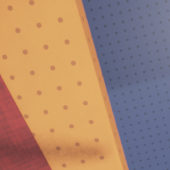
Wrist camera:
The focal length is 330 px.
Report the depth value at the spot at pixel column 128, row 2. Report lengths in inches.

It's roughly 35 inches from the lens.

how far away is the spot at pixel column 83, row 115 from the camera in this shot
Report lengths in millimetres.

Its depth is about 252 millimetres.

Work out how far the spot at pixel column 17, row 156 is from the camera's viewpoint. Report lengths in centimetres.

Approximately 27 centimetres.

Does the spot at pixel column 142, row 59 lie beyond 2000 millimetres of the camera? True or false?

false

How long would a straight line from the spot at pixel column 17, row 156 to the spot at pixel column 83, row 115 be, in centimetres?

About 6 centimetres, straight-line.

